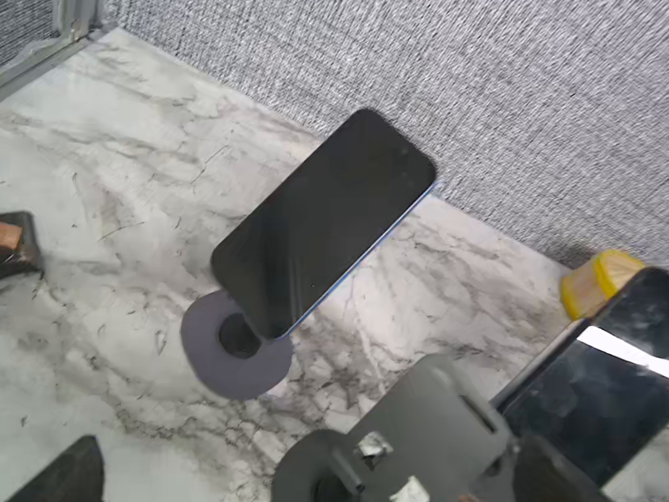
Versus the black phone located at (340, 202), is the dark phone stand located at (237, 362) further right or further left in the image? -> left
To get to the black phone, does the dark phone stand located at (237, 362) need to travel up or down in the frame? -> up
